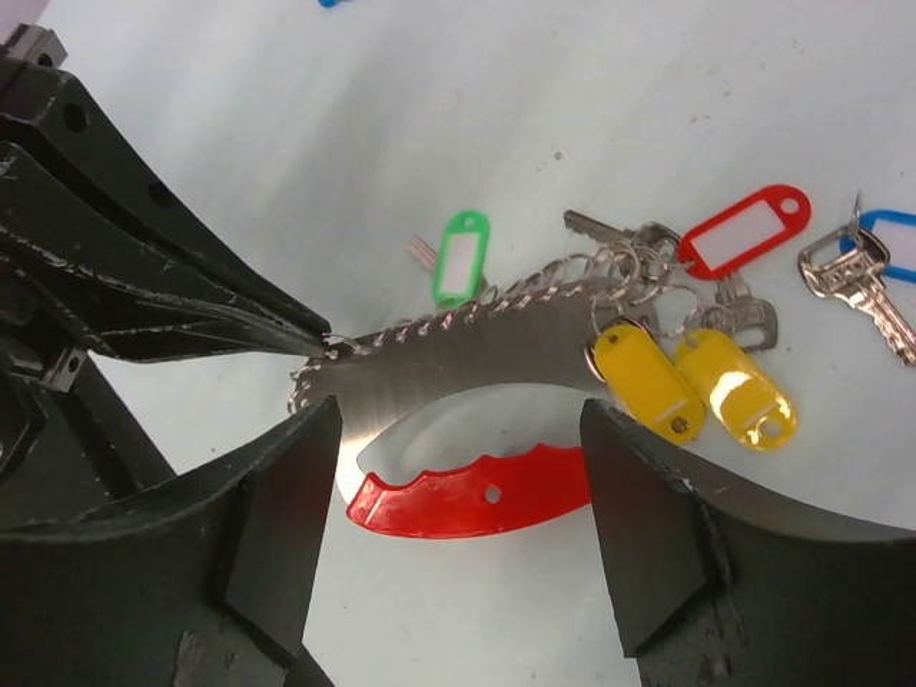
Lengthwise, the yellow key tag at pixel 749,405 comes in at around 5cm.
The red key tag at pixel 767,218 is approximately 2cm in width.
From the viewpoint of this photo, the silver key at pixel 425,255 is 27cm away.
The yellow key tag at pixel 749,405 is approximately 2cm in width.
